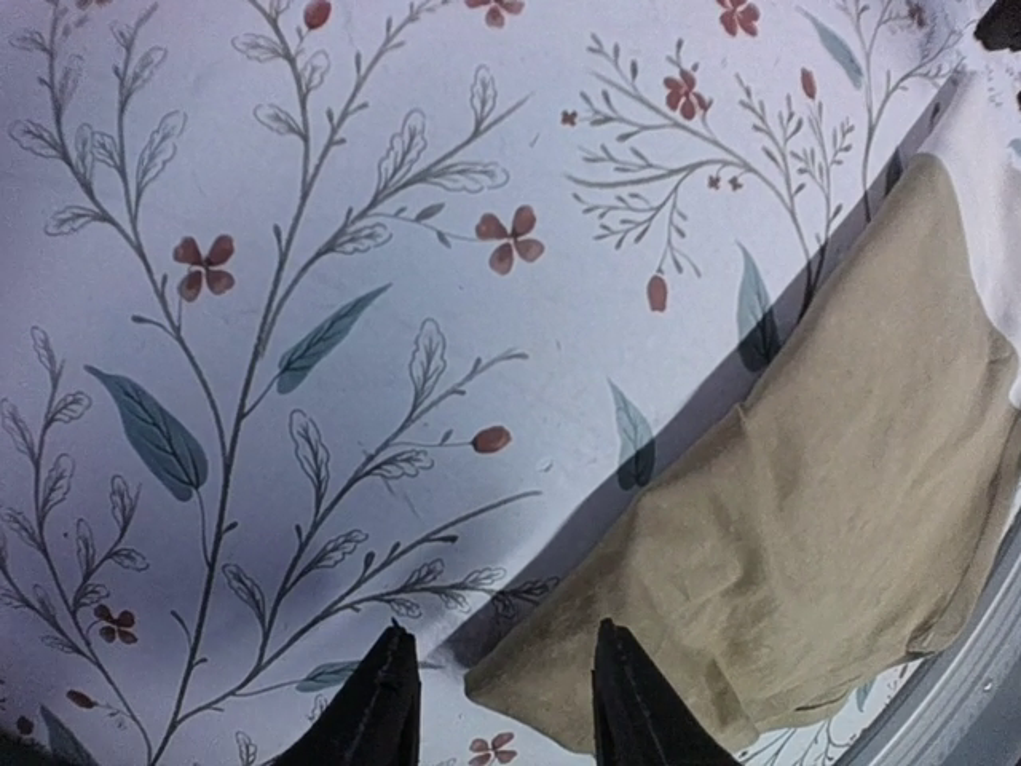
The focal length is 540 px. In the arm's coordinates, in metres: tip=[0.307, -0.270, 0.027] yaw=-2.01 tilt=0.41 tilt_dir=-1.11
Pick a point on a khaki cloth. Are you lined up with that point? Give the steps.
Khaki cloth: pixel (814, 551)
Going straight down, the gripper lands at: (479, 589)
Gap right in the image ≈ 0.093 m
Gap up in the image ≈ -0.002 m
Image right, in the arm's axes = (cos(yaw), sin(yaw)) = (cos(-2.01), sin(-2.01)) = (-0.425, -0.905)
Image up, in the arm's axes = (-sin(yaw), cos(yaw)) = (0.905, -0.425)
Move = gap right × image right + gap up × image up = 0.093 × (-0.425, -0.905) + (-0.002) × (0.905, -0.425) = (-0.041, -0.083) m
Goal = tip + move = (0.307, -0.270) + (-0.041, -0.083) = (0.266, -0.353) m
Length of the move = √((-0.041)² + (-0.083)²) = 0.093 m
Lined up (within 0.02 m)? 0.093 ≥ 0.02, so no
